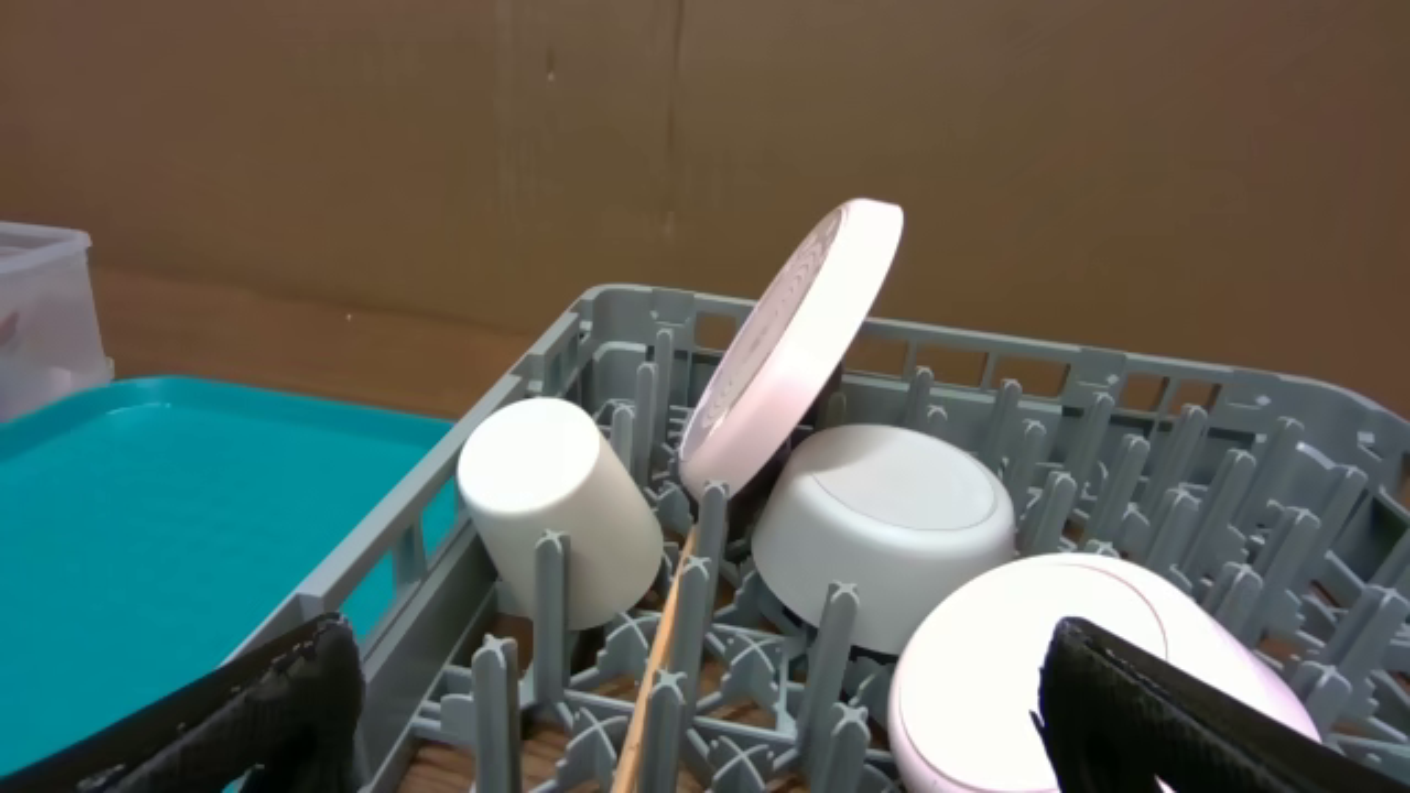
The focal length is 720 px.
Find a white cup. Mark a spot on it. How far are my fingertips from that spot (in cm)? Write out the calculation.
Where the fingertips would meet: at (697, 656), depth ≈ 9.5 cm
White cup: at (540, 474), depth ≈ 26.6 cm
Ahead = object depth − fingertip depth = 26.6 − 9.5 = 17.1 cm
Right of the fingertips ≈ -5.8 cm
Down from the fingertips ≈ -0.5 cm
Total distance = √(ahead² + right² + down²) = √(17.1² + (-5.8)² + (-0.5)²) = 18.1 cm
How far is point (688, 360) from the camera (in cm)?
49.6
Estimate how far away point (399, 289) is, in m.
0.676
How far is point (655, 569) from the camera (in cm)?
31.9
